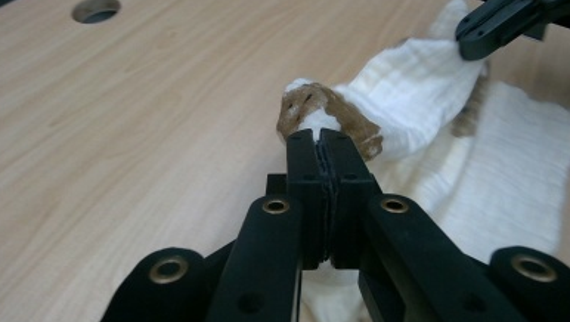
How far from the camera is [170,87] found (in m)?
0.280

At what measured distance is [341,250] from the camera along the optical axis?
0.085 metres

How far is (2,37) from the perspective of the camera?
318mm

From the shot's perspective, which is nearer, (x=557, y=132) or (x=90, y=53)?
(x=557, y=132)

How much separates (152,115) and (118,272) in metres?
0.124

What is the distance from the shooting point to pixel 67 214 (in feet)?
0.711

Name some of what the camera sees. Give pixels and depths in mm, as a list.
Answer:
- cloth (424, 79): 196 mm

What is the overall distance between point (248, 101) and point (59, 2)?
0.261 metres

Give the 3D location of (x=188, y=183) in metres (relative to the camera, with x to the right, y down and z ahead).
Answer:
(-0.069, 0.016, 0.229)

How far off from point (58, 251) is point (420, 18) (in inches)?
15.16

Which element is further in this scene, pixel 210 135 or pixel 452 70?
pixel 210 135

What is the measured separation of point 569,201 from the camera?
0.722 ft

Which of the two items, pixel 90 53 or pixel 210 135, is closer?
pixel 210 135

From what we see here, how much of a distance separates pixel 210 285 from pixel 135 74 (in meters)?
0.276

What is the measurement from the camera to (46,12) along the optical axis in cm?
34.1

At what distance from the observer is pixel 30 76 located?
0.288m

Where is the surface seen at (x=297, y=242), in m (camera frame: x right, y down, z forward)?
(0.003, 0.017, 0.065)

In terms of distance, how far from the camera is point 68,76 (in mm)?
288
